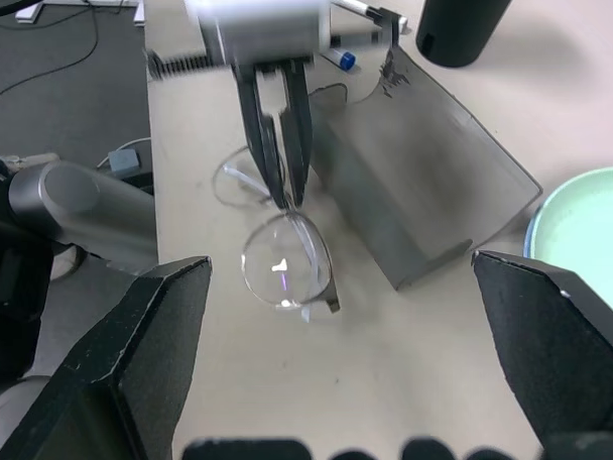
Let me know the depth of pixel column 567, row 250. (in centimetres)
Close to 26.7 cm.
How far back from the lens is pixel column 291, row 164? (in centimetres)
I'd say 22.0 cm.
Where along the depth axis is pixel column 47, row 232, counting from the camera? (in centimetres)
Close to 34.5 cm.
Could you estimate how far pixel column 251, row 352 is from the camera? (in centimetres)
It's about 22.0 cm away.
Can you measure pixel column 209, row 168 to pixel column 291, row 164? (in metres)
Around 0.082 m.
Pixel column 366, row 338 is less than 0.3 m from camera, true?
Yes
